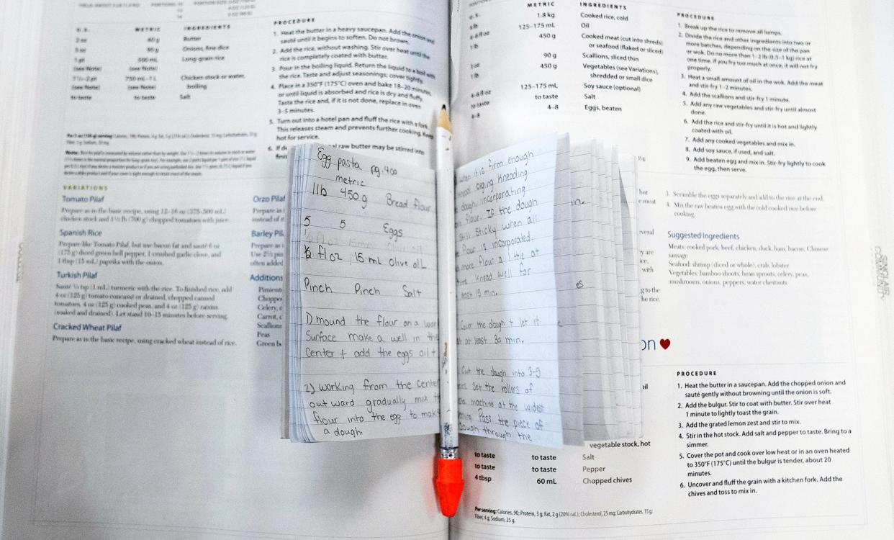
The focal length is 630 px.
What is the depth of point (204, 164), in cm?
29.3
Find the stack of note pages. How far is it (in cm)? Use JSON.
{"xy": [502, 295], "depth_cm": 26.5}
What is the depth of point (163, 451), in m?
0.28
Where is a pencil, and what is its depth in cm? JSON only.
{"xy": [445, 320], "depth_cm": 27.7}
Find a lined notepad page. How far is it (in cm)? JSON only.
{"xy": [507, 296], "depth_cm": 26.4}
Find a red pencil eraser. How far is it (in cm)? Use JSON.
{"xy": [449, 484], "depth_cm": 27.1}
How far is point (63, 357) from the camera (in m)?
0.29
